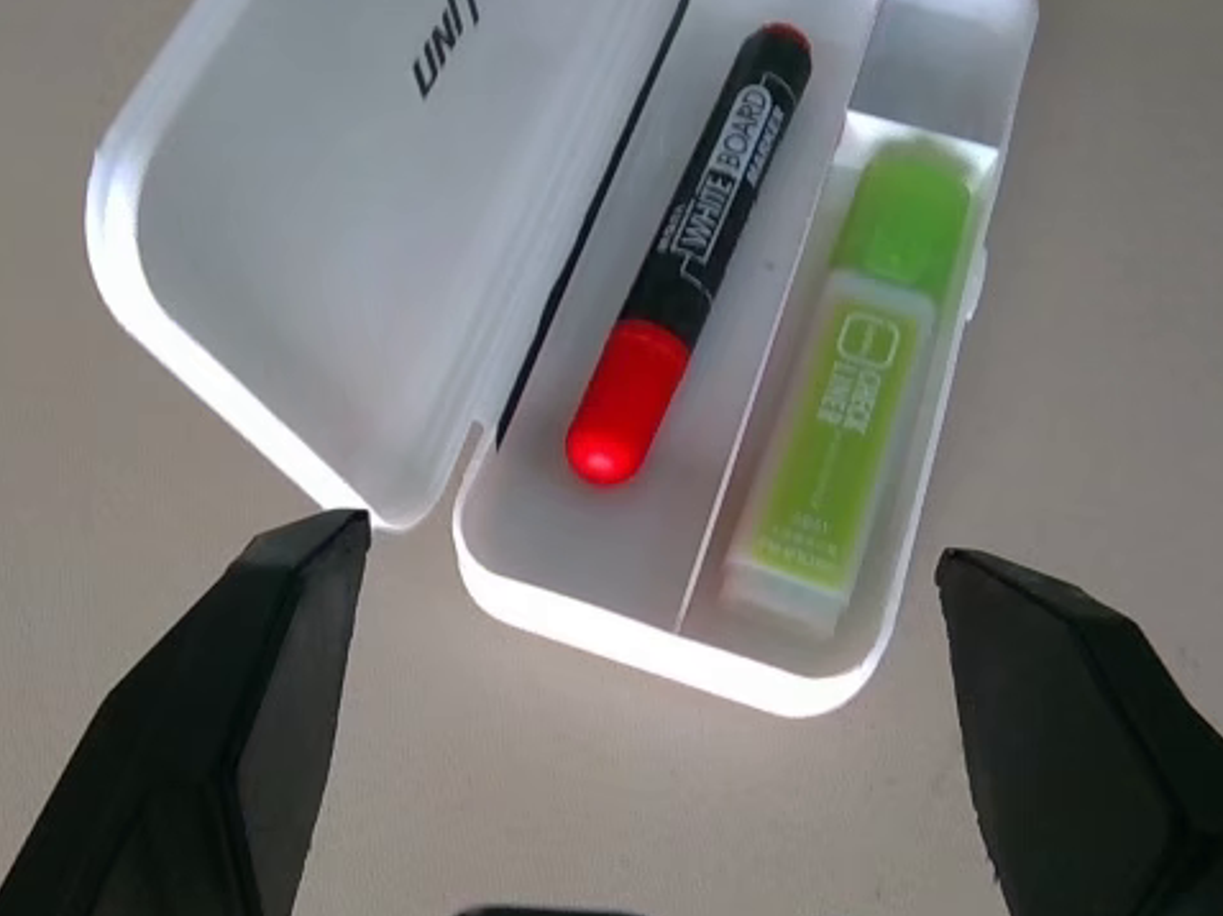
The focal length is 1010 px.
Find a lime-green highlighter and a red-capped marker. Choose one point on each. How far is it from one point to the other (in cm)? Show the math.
Lime-green highlighter: at (796, 551), depth ≈ 19.2 cm
Red-capped marker: at (630, 390), depth ≈ 20.3 cm
Difference across the image ≈ 4.5 cm
Depth difference = 20.3 - 19.2 = 1.1 cm
Distance = √(difference across the image² + depth difference²) = √(4.5² + 1.1²) = 4.6 cm
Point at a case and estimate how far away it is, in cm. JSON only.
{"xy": [379, 185], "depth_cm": 17.2}
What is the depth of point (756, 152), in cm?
22.5
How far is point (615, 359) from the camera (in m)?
0.206
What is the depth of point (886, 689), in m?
0.190
